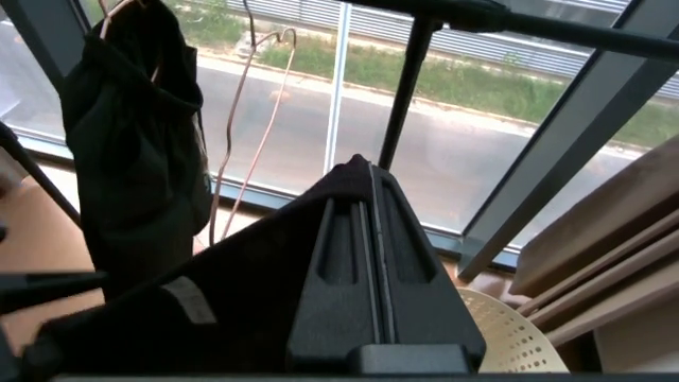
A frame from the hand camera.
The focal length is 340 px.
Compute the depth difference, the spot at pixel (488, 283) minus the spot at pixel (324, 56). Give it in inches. ~18.0 inches
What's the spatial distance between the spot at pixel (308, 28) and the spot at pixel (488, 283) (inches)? ~45.7 inches
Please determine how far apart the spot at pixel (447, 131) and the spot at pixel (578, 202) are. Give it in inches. ~17.1 inches
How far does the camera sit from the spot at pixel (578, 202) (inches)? ~39.1 inches
